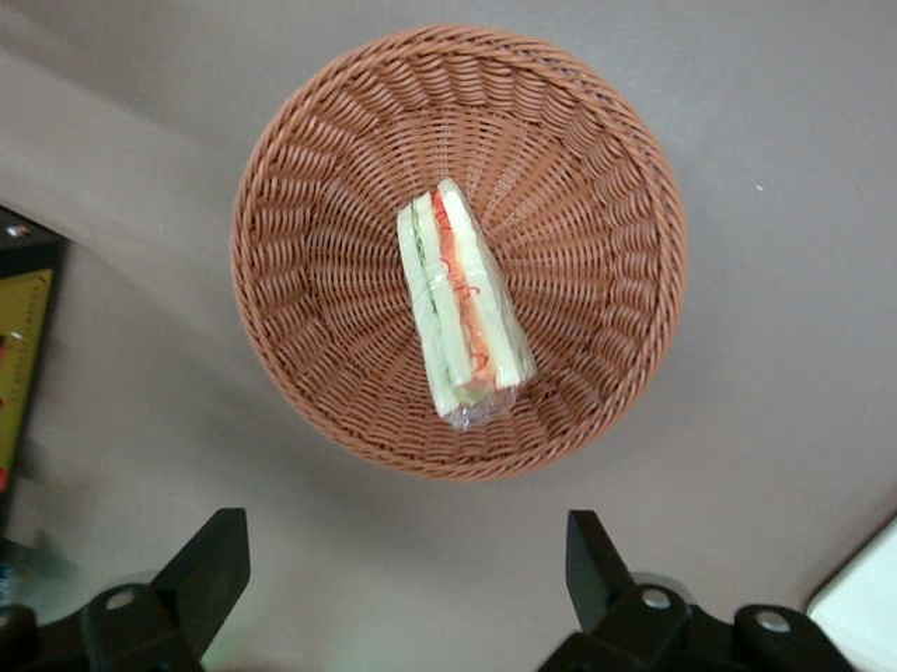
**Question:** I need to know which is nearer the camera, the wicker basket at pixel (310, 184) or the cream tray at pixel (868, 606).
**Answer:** Looks like the wicker basket.

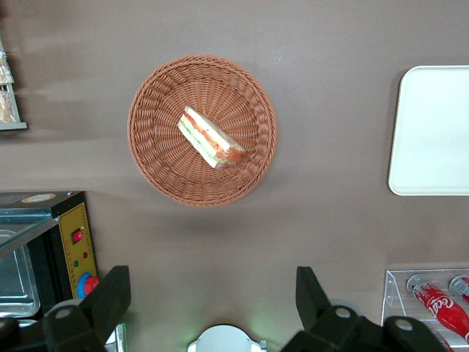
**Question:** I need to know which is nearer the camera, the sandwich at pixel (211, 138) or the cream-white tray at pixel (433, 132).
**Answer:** Looks like the sandwich.

